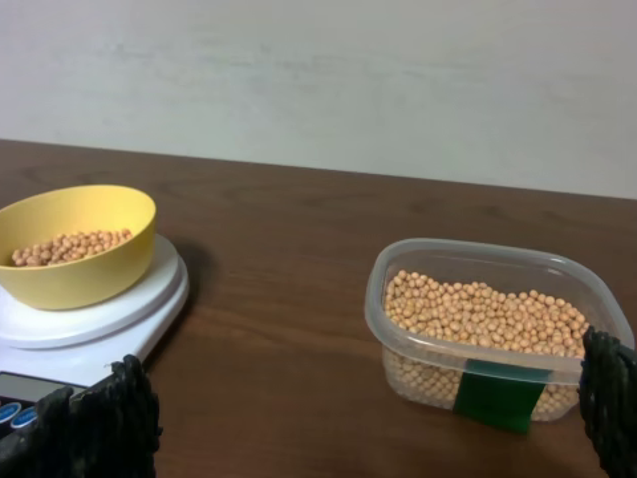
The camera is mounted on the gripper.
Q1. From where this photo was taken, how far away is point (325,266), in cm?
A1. The camera is 43 cm from point (325,266).

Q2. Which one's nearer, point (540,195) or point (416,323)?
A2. Point (416,323), by the look of it.

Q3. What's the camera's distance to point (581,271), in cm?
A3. It's roughly 29 cm from the lens.

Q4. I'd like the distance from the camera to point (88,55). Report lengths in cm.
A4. About 62 cm from the camera.

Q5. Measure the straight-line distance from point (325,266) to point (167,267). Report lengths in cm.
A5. Looks like 15 cm.

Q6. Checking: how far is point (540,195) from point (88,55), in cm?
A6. Just about 65 cm.

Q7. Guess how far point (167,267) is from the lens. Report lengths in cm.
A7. The depth is 36 cm.

